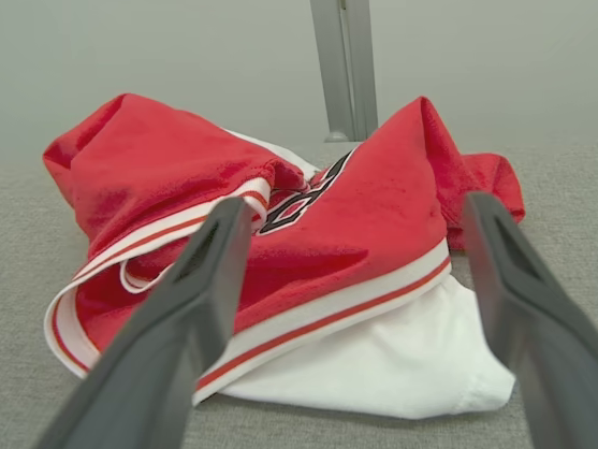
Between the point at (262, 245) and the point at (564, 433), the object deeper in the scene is the point at (262, 245).
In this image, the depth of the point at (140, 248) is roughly 10.1 inches.
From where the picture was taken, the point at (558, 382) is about 2.8 inches away.
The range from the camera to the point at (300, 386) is 9.5 inches.
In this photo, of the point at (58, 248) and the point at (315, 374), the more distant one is the point at (58, 248).
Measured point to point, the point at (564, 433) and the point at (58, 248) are 14.5 inches apart.
